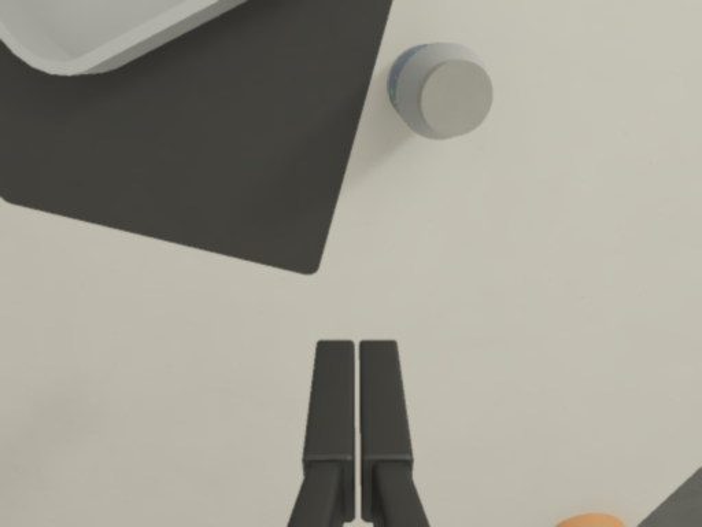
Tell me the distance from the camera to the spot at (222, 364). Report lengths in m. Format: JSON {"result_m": 0.362}
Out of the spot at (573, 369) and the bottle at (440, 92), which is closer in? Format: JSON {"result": "bottle at (440, 92)"}
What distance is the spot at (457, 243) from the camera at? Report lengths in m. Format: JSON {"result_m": 0.312}
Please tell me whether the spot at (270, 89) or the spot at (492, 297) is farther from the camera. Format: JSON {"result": "spot at (492, 297)"}
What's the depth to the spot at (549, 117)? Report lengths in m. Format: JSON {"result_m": 0.273}
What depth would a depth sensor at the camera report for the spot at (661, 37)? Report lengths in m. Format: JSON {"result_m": 0.253}
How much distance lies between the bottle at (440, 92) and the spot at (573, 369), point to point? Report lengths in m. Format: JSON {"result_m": 0.296}
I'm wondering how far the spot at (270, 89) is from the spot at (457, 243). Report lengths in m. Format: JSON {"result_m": 0.166}
